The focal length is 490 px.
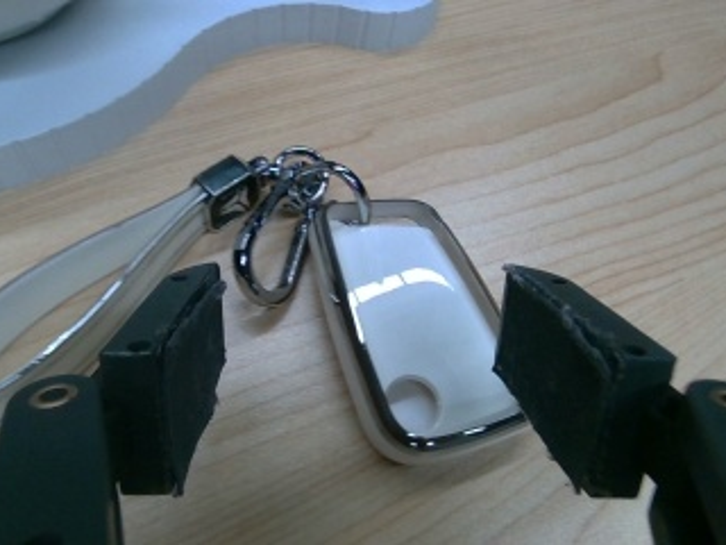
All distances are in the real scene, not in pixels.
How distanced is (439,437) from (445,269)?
42 millimetres

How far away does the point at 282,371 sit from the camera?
0.120 metres

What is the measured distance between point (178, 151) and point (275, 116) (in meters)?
0.035

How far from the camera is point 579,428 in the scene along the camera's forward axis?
7.4cm

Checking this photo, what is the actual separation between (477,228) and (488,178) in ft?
0.070

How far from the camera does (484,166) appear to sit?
0.167 meters

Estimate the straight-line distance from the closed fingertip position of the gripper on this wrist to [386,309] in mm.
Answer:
8

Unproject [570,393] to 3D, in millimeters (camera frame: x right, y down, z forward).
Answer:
(31, 18, 77)

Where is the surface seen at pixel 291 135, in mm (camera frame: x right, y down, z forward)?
(-24, -45, 159)

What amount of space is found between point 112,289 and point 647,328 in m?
0.144

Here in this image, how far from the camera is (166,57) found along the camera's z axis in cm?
14.9

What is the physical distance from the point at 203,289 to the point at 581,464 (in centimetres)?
6.5

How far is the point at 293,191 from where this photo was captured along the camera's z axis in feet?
0.443

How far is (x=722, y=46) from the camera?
22.6 cm

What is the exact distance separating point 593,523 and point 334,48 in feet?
0.554

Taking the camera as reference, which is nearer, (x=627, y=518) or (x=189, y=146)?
(x=627, y=518)

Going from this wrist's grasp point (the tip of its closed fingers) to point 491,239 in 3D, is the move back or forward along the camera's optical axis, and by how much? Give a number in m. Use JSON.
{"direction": "forward", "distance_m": 0.038}

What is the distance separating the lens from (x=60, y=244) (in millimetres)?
126

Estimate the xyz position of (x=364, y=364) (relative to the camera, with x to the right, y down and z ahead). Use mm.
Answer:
(0, 20, 110)

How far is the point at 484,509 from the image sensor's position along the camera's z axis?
113 mm

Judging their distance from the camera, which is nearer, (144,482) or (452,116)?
(144,482)

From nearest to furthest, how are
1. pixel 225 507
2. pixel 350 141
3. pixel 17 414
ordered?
pixel 17 414, pixel 225 507, pixel 350 141

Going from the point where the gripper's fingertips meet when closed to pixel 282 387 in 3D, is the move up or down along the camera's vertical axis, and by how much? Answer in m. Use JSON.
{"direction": "down", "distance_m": 0.020}

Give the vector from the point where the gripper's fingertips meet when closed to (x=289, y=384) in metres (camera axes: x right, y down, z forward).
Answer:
(-0.017, 0.020, 0.005)

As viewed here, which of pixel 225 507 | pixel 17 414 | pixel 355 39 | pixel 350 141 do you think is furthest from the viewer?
pixel 355 39

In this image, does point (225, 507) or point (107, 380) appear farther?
point (225, 507)

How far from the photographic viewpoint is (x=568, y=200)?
165mm
